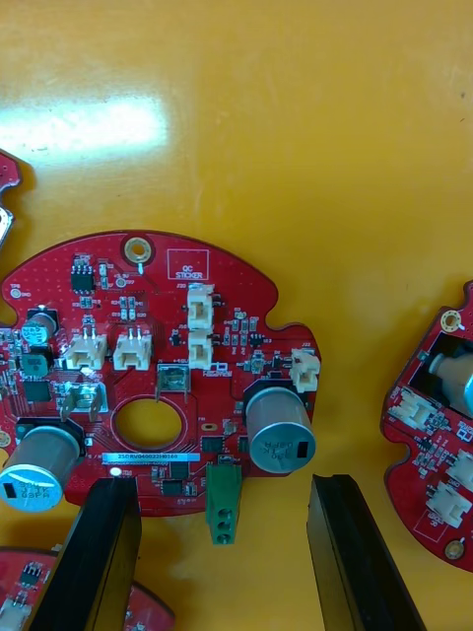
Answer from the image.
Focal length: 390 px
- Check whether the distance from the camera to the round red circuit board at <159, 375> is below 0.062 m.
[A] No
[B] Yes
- A
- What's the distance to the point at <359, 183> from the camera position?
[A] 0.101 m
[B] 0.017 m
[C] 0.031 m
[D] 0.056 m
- A
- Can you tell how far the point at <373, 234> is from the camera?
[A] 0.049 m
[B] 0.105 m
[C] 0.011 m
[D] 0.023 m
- B
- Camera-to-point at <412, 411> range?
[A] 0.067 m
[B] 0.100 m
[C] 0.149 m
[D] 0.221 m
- B
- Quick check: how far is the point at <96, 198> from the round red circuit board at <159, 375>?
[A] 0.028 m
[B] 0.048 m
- B
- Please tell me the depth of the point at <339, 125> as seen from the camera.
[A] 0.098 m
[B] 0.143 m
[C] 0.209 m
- A
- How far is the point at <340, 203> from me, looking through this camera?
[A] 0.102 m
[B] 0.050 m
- A
